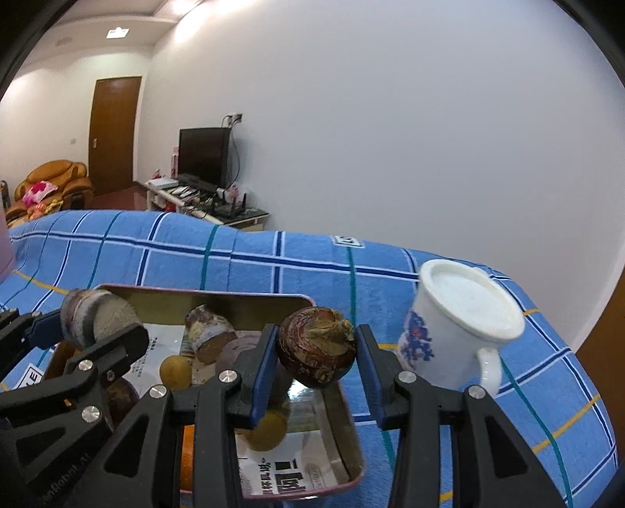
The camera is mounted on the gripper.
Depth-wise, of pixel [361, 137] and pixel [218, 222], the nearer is pixel [361, 137].
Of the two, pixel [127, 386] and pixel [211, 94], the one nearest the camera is pixel [127, 386].
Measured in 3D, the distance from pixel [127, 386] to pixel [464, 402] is 18.6 centimetres.
